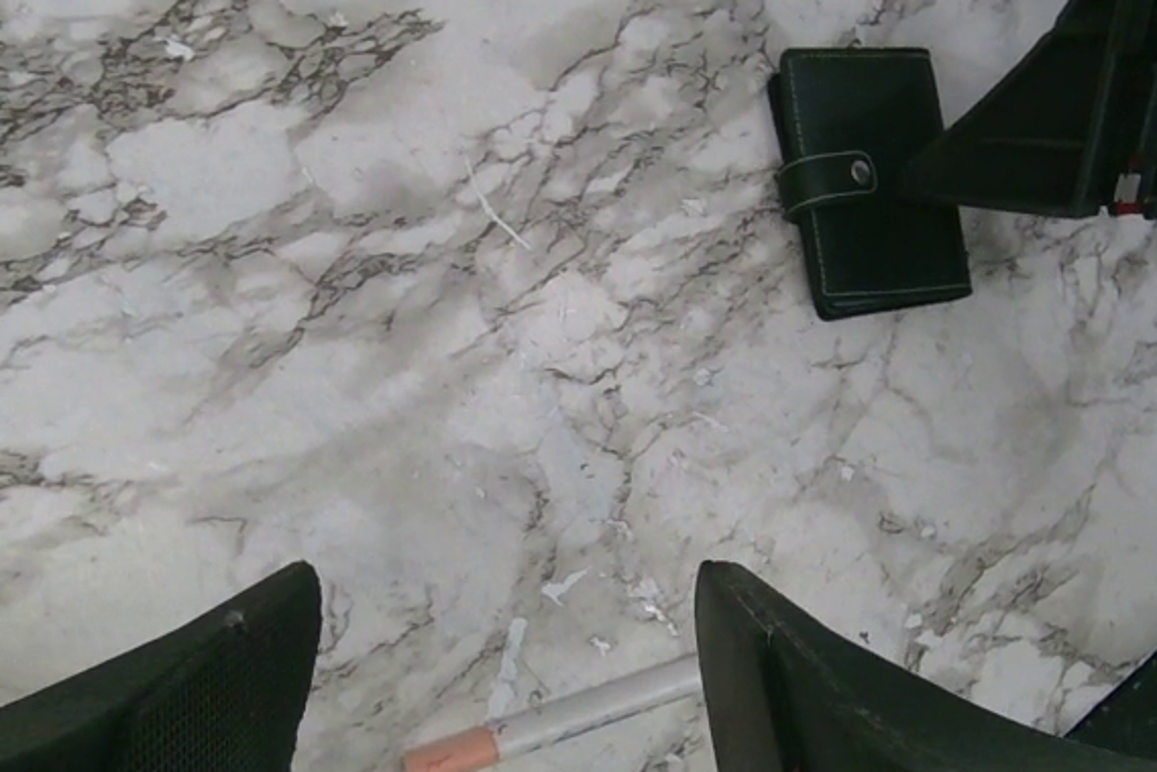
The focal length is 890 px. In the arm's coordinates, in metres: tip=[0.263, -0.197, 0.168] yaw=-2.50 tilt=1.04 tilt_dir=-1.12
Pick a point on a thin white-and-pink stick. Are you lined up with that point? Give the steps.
Thin white-and-pink stick: at (555, 720)
Spot straight below the gripper: (379, 584)
Error right in the picture ≈ 0.060 m
Error up in the picture ≈ -0.046 m
Picture right, in the arm's axes = (cos(yaw), sin(yaw)) = (cos(-2.50), sin(-2.50)) = (-0.801, -0.598)
Picture up, in the arm's axes = (-sin(yaw), cos(yaw)) = (0.598, -0.801)
Move = error right · picture right + error up · picture up = 0.060 · (-0.801, -0.598) + (-0.046) · (0.598, -0.801) = (-0.076, 0.001) m
New position = tip + move = (0.263, -0.197) + (-0.076, 0.001) = (0.187, -0.196) m
Length of the move = √((-0.076)² + 0.001²) = 0.076 m
Lined up (within 0.02 m)? 0.076 ≥ 0.02, so no
